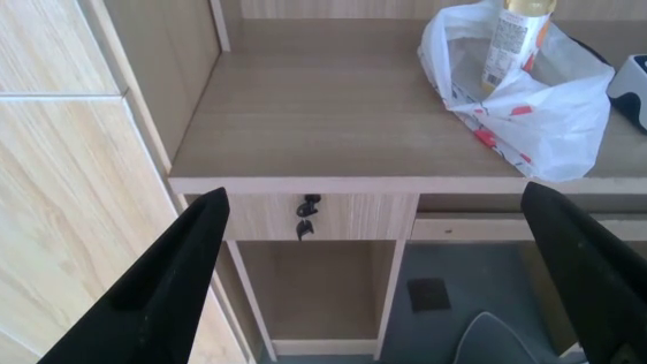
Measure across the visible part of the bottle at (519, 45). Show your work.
Actual size ≈ 6.7 cm
Opposite edges: (492, 36), (537, 51)
Apparent size = √((537 − 492)² + (51 − 36)²) = 47 px
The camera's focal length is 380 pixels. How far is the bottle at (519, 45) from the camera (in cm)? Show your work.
Depth = focal length × actual size / apparent size = 380 × 6.7 / 47 = 54.2 cm
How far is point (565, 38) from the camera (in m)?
0.60
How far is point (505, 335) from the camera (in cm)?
105.5
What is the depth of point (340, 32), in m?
0.72
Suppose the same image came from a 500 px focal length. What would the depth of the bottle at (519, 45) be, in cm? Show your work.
Depth = focal length × actual size / apparent size = 500 × 6.7 / 47 = 71.3 cm
